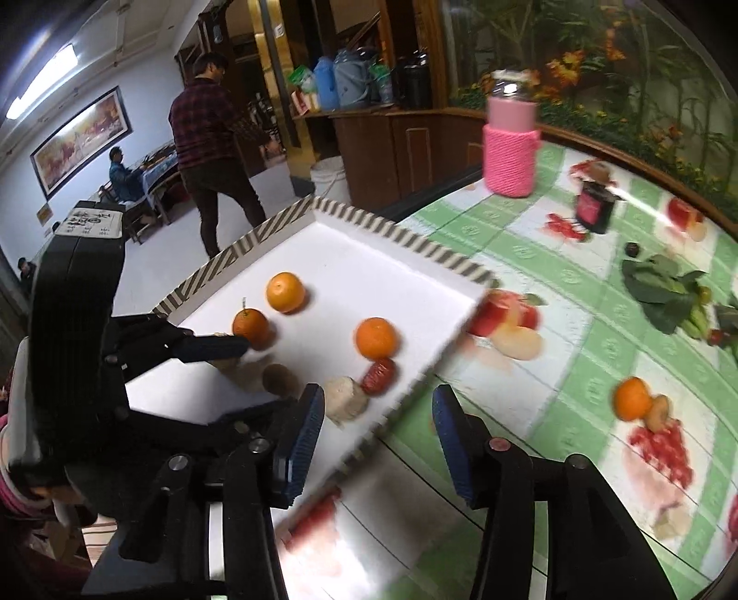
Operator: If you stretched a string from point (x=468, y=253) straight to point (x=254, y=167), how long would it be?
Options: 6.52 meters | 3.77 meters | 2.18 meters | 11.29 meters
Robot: 3.77 meters
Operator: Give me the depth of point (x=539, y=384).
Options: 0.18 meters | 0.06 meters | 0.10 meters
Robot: 0.18 meters
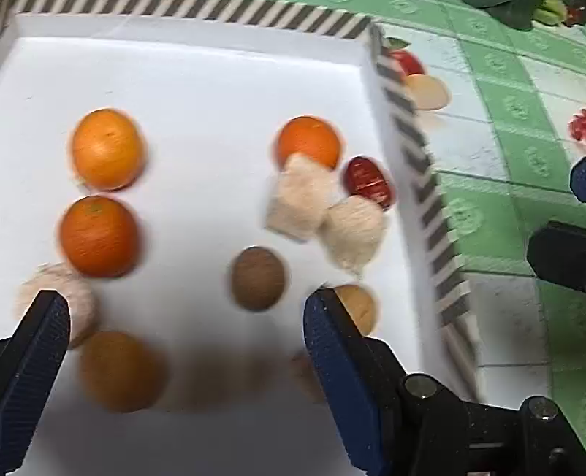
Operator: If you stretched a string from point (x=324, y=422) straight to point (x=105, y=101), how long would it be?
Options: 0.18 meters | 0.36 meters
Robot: 0.18 meters
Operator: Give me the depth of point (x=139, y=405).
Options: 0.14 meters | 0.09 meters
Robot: 0.14 meters
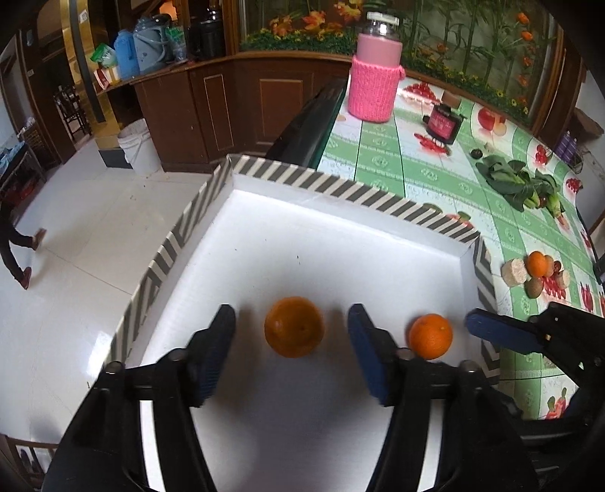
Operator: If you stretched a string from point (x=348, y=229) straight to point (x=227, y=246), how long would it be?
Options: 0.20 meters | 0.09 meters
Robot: 0.09 meters
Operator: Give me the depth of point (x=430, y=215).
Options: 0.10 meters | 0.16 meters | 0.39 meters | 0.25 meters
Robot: 0.16 meters
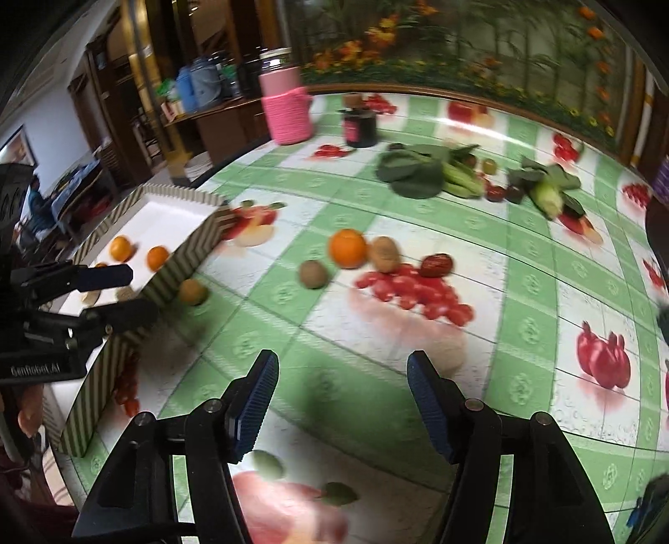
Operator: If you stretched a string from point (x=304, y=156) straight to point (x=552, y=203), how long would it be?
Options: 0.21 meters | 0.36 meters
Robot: 0.36 meters
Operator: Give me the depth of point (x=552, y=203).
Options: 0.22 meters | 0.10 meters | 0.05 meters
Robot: 0.22 meters
